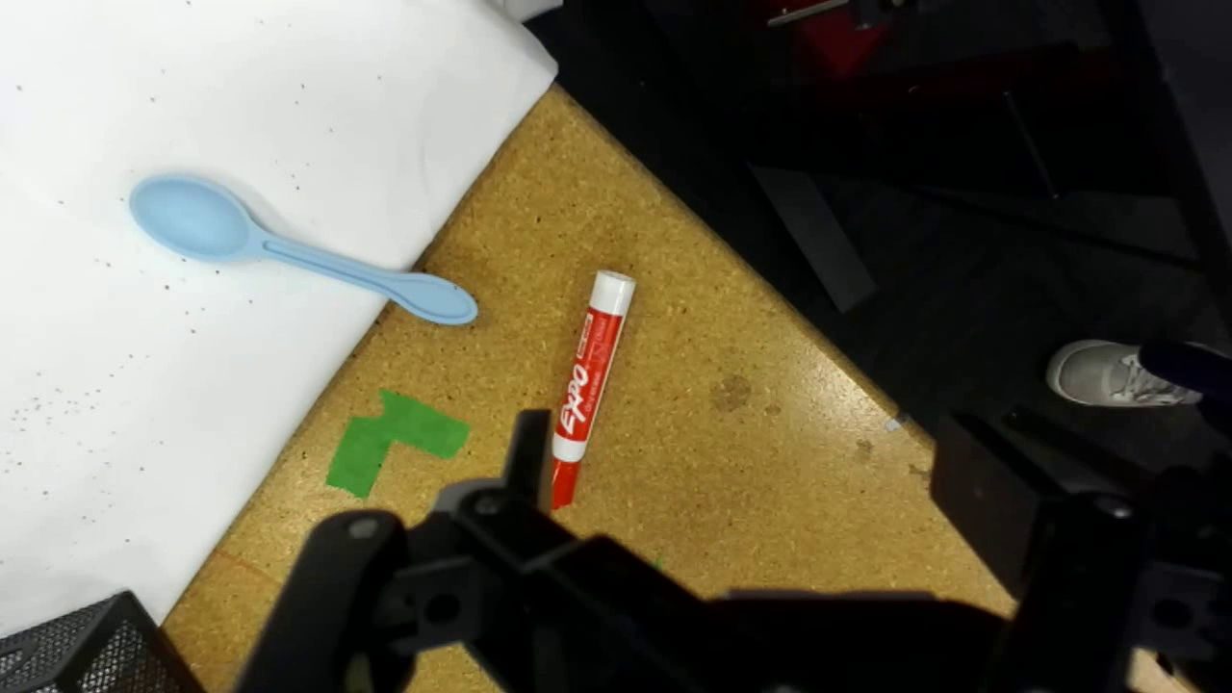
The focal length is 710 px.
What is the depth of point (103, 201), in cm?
28.7
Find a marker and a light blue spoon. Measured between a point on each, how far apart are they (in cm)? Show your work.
Marker: at (590, 372), depth ~ 31.3 cm
Light blue spoon: at (197, 218), depth ~ 29.0 cm
Gap in the image plane ~ 17.2 cm
Depth gap = 31.3 - 29.0 = 2.3 cm
Distance = sqrt(gap in the image plane**2 + depth gap**2) = sqrt(17.2**2 + 2.3**2) = 17.4 cm
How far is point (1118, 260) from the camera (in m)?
1.131
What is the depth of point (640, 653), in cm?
7.9
